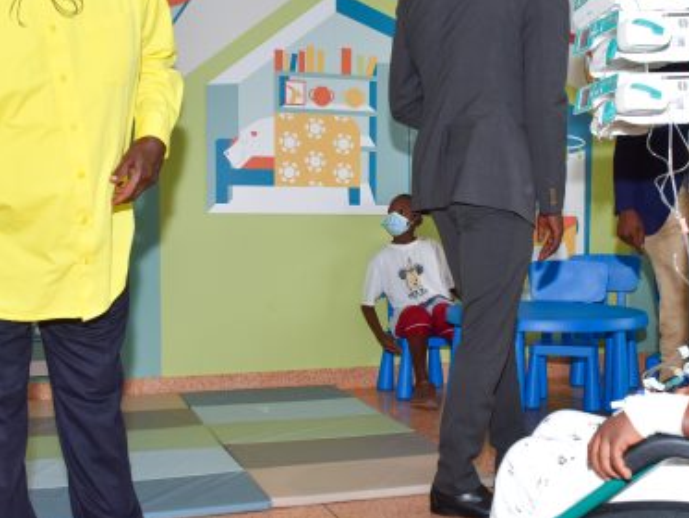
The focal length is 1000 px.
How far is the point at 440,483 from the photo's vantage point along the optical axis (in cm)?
272

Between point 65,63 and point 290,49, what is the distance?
285 centimetres

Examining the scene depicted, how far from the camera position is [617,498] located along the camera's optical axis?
3.99 ft

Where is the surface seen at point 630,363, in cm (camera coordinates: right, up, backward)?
(123, -45, -422)

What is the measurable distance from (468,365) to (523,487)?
1.28m

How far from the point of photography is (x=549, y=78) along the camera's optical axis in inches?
103

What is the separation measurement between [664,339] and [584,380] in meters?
0.73

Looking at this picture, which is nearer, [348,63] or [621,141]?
[621,141]

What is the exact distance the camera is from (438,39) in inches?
107

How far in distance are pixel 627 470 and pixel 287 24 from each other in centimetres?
372

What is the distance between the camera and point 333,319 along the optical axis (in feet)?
15.6

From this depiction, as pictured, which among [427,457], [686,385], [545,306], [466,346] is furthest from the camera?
[545,306]

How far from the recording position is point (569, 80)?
195 inches

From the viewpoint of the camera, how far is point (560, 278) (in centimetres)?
447

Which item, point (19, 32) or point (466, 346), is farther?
point (466, 346)

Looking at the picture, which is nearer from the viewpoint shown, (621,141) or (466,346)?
(466,346)

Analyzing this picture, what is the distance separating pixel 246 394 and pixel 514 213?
2183 mm

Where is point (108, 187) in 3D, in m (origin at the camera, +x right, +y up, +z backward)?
(-0.44, 0.13, -1.90)

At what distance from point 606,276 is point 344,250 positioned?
4.00ft

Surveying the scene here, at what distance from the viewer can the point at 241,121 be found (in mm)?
4534

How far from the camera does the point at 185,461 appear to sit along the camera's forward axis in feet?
10.8

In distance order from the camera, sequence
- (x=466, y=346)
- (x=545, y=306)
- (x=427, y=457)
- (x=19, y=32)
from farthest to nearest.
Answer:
(x=545, y=306), (x=427, y=457), (x=466, y=346), (x=19, y=32)

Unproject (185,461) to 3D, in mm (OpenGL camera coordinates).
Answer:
(-524, -670, -3300)
